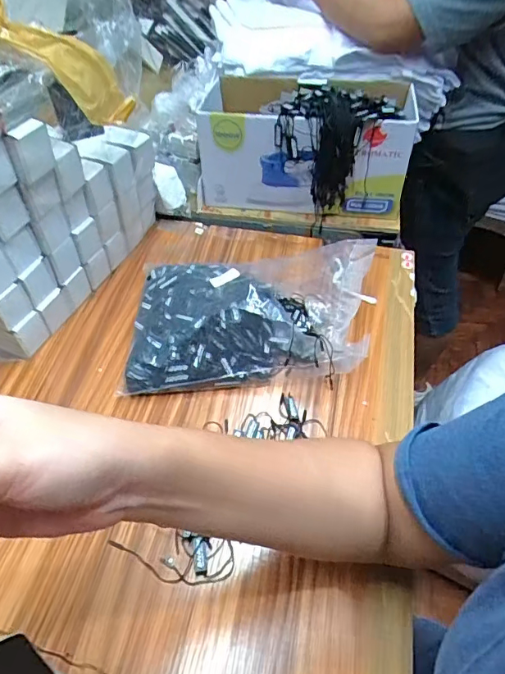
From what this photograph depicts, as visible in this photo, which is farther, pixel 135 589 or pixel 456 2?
pixel 456 2

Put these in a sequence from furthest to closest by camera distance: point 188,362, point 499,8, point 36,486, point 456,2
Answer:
point 499,8 > point 456,2 > point 188,362 > point 36,486

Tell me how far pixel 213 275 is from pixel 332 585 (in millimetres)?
327

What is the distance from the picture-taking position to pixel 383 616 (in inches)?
14.24

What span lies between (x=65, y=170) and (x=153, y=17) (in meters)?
0.754

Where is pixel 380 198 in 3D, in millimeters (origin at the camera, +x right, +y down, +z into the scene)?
(174, -188, 648)

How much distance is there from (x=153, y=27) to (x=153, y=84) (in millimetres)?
128

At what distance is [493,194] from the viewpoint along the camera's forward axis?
910mm

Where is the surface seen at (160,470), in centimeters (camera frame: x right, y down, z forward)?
(-4.3, 6.3, 22.6)

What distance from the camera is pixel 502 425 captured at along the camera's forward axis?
25.8 centimetres

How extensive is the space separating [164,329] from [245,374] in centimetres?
9.7

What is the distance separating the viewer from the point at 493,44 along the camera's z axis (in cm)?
71.6

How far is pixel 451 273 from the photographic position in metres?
1.090

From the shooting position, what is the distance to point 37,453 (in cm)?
18.7

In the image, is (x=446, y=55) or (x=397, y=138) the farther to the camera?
(x=446, y=55)

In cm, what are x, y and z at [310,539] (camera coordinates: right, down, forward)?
(3.6, 12.5, 29.6)

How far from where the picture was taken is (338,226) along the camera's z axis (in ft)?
2.210

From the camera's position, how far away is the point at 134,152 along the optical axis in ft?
1.873

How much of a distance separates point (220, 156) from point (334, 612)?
1.756ft

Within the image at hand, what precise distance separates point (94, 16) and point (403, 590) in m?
0.616

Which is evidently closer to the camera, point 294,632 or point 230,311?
point 294,632

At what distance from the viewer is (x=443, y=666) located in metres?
0.262

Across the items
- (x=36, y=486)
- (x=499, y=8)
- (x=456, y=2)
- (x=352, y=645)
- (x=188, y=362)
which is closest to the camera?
(x=36, y=486)
